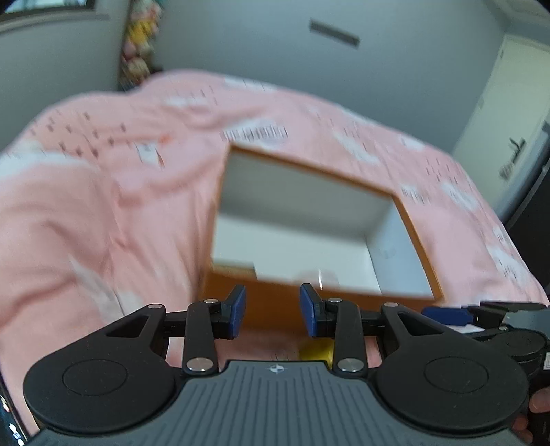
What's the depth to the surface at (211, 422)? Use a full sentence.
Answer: The surface at (211, 422) appears at a camera distance of 4.1 cm.
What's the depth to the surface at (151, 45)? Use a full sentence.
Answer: The surface at (151, 45) appears at a camera distance of 144.7 cm.
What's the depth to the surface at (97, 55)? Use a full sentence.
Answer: The surface at (97, 55) appears at a camera distance of 112.3 cm.
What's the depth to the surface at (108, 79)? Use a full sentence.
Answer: The surface at (108, 79) appears at a camera distance of 141.1 cm.
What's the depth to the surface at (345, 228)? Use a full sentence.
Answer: The surface at (345, 228) appears at a camera distance of 47.9 cm.
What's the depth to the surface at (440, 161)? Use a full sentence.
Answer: The surface at (440, 161) appears at a camera distance of 102.8 cm.
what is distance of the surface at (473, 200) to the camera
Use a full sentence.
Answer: The surface at (473, 200) appears at a camera distance of 86.8 cm.
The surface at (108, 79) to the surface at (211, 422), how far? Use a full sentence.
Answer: From the surface at (108, 79) to the surface at (211, 422) it is 221.9 cm.
